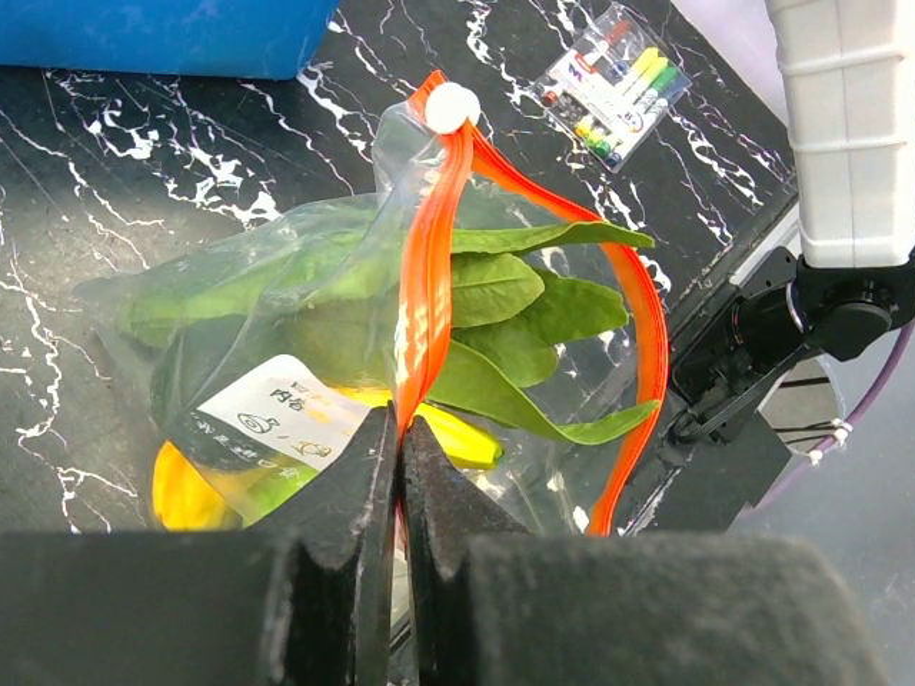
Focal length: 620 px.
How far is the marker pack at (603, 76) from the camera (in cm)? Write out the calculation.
Physical span: about 10.0 cm
Edge pixels: (572, 47), (655, 125)
Span in the image = sqrt((655 - 572)^2 + (125 - 47)^2) = 114 px
Depth = focal length * physical span / span in the image = 620 * 10.0 / 114 = 54.4 cm
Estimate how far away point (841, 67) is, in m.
0.29
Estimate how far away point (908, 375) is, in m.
0.56
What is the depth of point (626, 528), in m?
0.41
